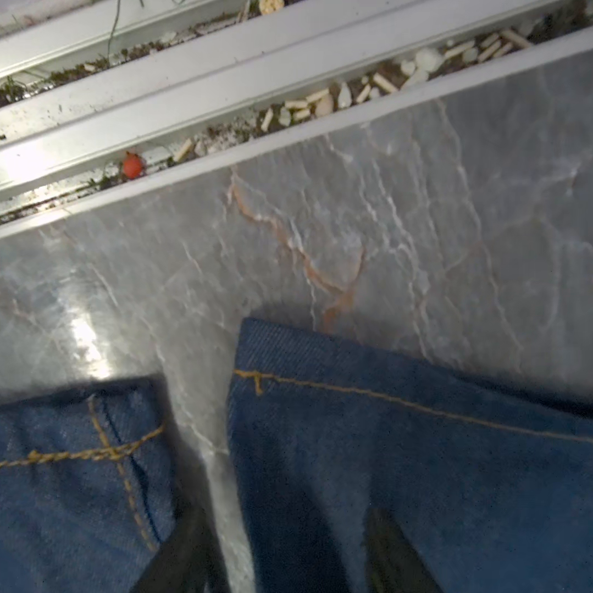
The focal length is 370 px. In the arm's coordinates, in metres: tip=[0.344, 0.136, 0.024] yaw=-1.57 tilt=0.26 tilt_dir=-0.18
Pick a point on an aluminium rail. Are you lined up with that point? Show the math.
Aluminium rail: pixel (29, 153)
Going straight down, the gripper lands at: (271, 512)
Offset right in the image ~ -0.068 m
Offset up in the image ~ 0.092 m
Image right, in the arm's axes = (cos(yaw), sin(yaw)) = (cos(-1.57), sin(-1.57)) = (0.001, -1.000)
Image up, in the arm's axes = (-sin(yaw), cos(yaw)) = (1.000, 0.001)
Move = offset right * image right + offset up * image up = -0.068 * (0.001, -1.000) + 0.092 * (1.000, 0.001) = (0.092, 0.068) m
Goal = tip + move = (0.344, 0.136) + (0.092, 0.068) = (0.436, 0.204) m
Length of the move = sqrt(0.092**2 + 0.068**2) = 0.114 m
Lined up (within 0.02 m)? 0.114 >= 0.02, so no
